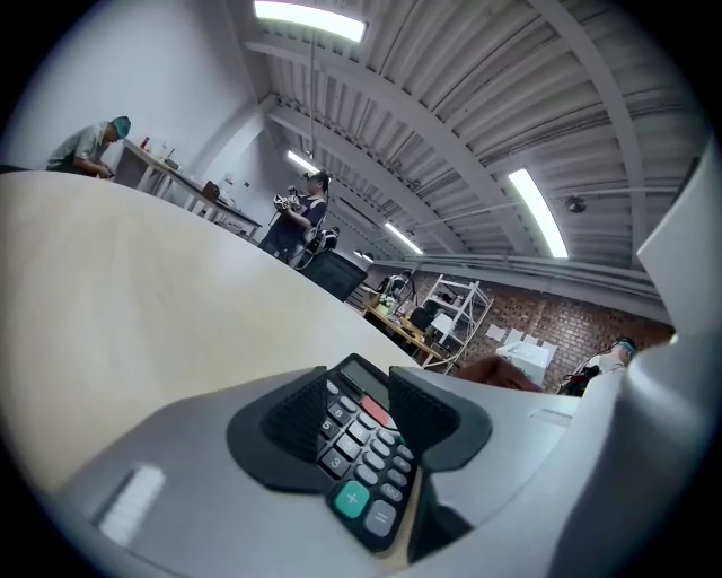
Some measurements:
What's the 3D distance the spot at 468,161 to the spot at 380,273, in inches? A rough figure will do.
~133 in
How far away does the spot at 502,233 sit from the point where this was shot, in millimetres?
The spot at 502,233 sits about 2372 mm away.
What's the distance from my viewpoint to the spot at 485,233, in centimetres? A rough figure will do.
About 270 cm.
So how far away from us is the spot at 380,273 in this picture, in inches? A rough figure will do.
I'd estimate 185 in.
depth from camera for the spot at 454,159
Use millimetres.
Looks like 1639 mm.
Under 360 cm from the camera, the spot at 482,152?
yes
